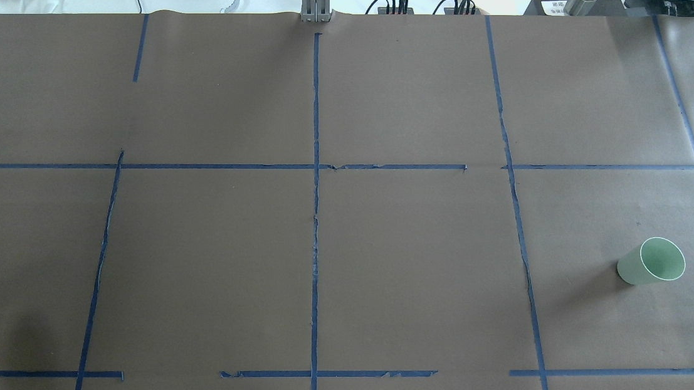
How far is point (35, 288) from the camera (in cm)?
79.9
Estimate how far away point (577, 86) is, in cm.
97.7
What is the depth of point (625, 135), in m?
0.933
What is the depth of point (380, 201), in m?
0.869
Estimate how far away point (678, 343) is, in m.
0.784
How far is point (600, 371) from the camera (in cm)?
76.4
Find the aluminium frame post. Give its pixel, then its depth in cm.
(315, 7), 98.9 cm
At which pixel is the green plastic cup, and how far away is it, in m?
(656, 259), 0.797 m
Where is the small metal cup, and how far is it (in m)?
(578, 4), 1.076 m
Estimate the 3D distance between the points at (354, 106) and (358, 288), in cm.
39.9
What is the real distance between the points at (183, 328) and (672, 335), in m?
0.878
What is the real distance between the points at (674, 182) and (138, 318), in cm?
108.3
